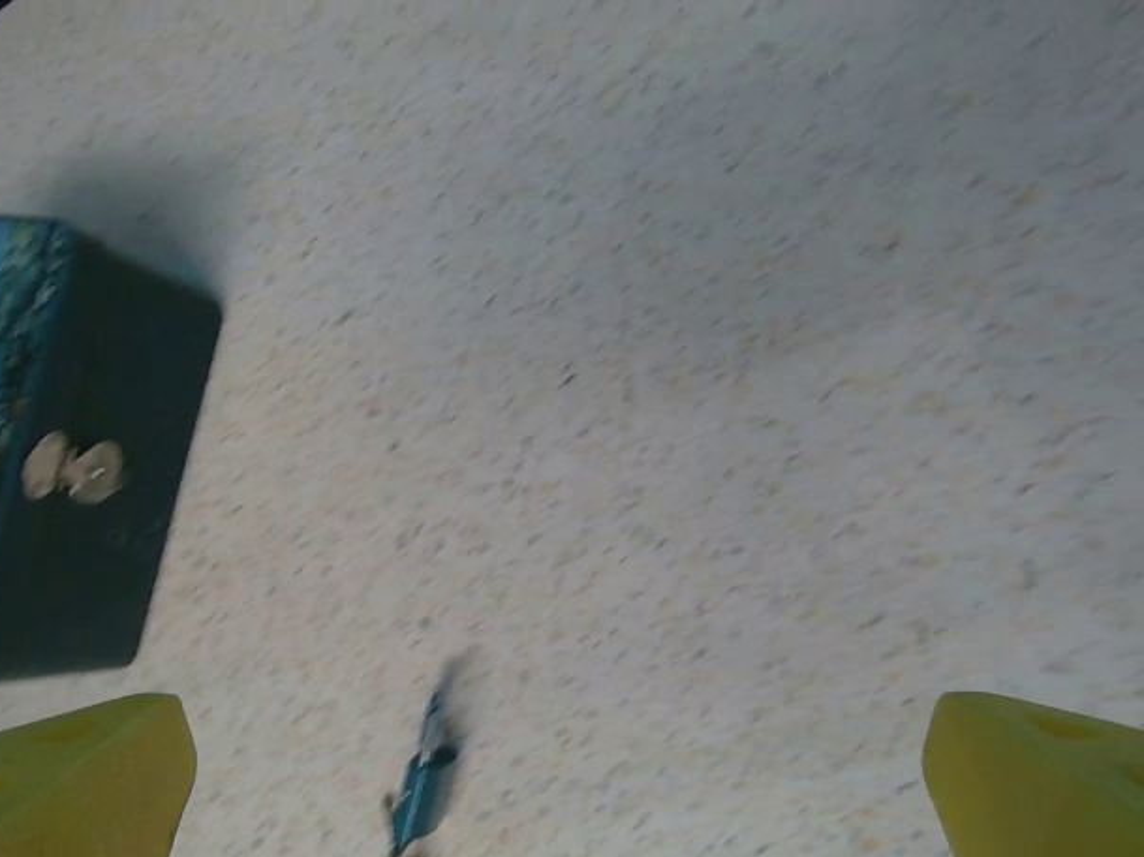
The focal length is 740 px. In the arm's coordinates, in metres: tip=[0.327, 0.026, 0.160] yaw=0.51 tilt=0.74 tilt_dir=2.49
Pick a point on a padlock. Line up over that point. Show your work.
Padlock: at (46, 465)
Going straight down, the gripper lands at: (718, 658)
Offset right in the image ≈ -0.223 m
Offset up in the image ≈ 0.067 m
Image right, in the arm's axes = (cos(yaw), sin(yaw)) = (cos(0.51), sin(0.51)) = (0.873, 0.488)
Image up, in the arm's axes = (-sin(yaw), cos(yaw)) = (-0.488, 0.873)
Move = offset right · image right + offset up · image up = -0.223 · (0.873, 0.488) + 0.067 · (-0.488, 0.873) = (-0.227, -0.050) m
New position = tip + move = (0.327, 0.026) + (-0.227, -0.050) = (0.100, -0.024) m
Distance to move = √((-0.227)² + (-0.050)²) = 0.232 m
Lined up to begin with (within 0.02 m)? 0.232 ≥ 0.02, so no
